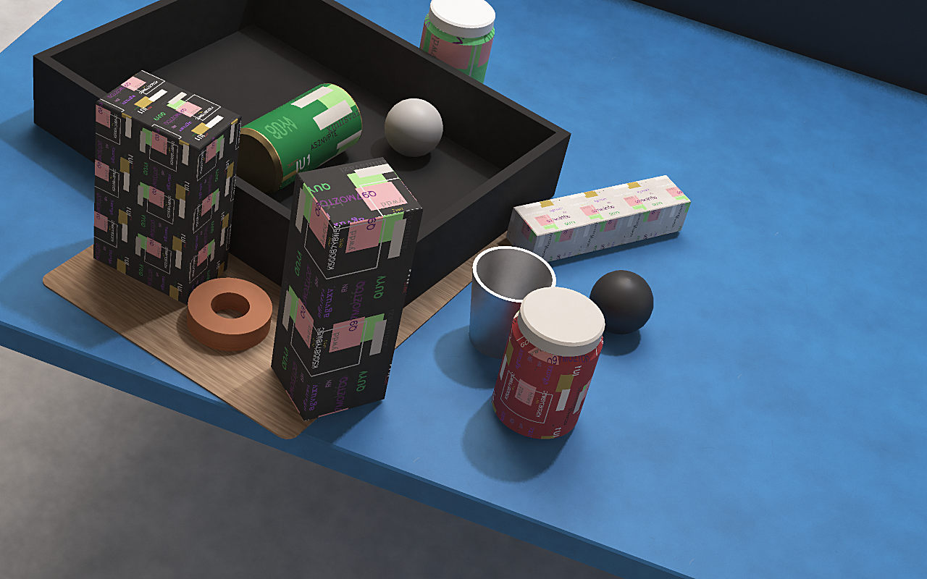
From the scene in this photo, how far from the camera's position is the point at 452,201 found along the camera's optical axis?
4.570 feet

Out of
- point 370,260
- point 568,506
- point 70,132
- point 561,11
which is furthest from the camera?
point 561,11

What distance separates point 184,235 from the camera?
1.180 meters

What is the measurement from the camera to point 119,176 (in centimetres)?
117.7

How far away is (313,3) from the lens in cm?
149.6

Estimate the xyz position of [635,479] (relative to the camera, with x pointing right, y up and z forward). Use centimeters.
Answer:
(13.8, -15.2, 117.1)

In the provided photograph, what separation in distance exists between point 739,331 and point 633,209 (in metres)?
0.152

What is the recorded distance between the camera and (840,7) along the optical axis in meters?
1.686

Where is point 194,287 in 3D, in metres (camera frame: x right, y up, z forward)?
(-0.225, 0.002, 1.222)

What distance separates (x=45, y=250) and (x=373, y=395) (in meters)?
0.317

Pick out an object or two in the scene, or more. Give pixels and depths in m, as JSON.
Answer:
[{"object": "can", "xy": [298, 137], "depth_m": 1.327}, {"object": "ball", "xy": [413, 127], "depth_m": 1.395}]

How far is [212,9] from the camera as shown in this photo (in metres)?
1.492

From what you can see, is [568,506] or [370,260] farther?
[568,506]

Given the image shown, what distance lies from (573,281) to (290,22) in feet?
1.420

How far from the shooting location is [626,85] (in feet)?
5.296

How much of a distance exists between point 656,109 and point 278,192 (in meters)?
0.459

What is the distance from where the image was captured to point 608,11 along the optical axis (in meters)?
1.732

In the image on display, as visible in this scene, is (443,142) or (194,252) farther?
(443,142)
